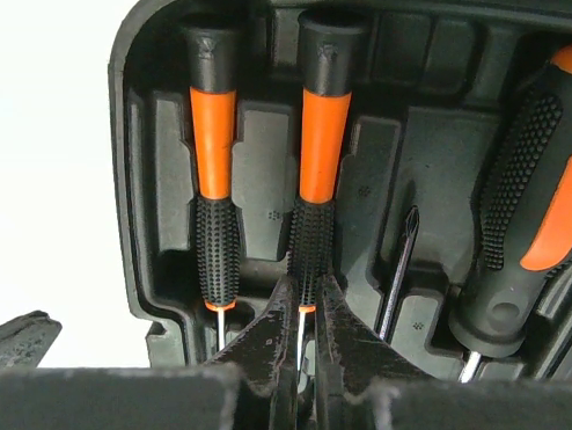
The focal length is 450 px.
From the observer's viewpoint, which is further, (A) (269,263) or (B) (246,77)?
(A) (269,263)

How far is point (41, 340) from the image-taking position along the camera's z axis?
0.443 ft

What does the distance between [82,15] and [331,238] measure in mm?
91

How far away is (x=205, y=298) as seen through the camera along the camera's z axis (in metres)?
0.158

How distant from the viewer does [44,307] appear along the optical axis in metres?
0.185

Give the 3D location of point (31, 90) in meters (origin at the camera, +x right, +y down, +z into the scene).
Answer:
(-0.071, -0.035, 0.131)

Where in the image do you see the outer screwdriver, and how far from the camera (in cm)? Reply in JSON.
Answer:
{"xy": [214, 194], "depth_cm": 14.0}

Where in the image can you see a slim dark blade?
(401, 264)

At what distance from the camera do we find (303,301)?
0.476 ft

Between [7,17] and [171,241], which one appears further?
[171,241]

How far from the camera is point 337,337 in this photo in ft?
0.296

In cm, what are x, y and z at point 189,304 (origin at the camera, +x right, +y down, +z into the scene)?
(-3.4, 3.2, 16.3)

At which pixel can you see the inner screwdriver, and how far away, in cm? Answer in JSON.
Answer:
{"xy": [320, 172], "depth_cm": 13.0}

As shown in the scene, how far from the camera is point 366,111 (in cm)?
12.6

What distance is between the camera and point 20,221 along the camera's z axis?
16.0cm

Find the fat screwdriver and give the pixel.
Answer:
[552,182]

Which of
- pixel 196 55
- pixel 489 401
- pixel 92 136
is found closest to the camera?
pixel 489 401

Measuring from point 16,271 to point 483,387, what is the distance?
183 mm

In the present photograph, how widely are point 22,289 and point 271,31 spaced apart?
0.137 meters

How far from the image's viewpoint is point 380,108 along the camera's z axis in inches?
4.96

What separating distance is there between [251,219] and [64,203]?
0.206 ft
